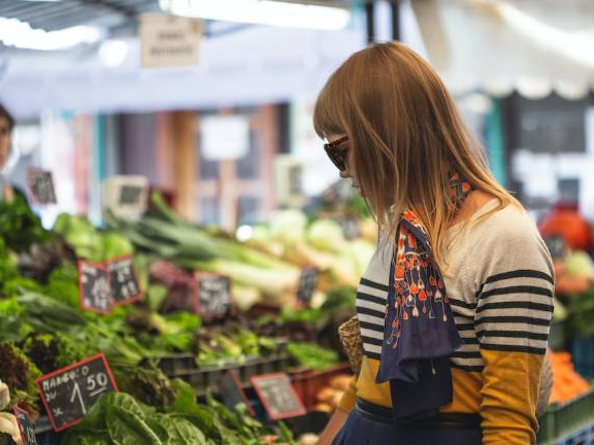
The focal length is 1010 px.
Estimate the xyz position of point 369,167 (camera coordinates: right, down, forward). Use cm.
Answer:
(13, -10, 186)

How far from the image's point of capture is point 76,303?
12.7 ft

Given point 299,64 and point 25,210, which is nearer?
point 25,210

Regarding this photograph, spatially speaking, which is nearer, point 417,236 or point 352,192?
point 417,236

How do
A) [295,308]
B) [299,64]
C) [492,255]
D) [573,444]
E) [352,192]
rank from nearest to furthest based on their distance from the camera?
[492,255]
[573,444]
[295,308]
[352,192]
[299,64]

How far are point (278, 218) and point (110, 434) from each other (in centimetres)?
391

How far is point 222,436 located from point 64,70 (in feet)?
30.6

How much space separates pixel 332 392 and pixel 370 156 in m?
2.23

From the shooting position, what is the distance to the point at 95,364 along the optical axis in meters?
2.97

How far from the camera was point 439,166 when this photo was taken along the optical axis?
186cm

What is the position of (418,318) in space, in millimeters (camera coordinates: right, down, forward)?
(216, 172, 1785)

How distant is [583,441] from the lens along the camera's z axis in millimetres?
4501

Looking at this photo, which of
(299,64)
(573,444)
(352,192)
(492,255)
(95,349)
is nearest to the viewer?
(492,255)

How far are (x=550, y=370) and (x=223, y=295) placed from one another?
2.64m

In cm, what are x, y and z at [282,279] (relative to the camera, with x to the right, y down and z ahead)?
(-8, 32, 561)

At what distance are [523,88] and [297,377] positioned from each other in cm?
276

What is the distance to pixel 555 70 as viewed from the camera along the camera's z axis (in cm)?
590

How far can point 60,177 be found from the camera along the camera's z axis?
1384 cm

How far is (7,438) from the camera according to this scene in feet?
7.61

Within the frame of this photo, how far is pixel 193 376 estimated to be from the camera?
3591mm

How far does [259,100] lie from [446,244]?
31.1ft

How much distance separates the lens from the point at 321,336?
449 cm

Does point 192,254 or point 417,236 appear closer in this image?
point 417,236
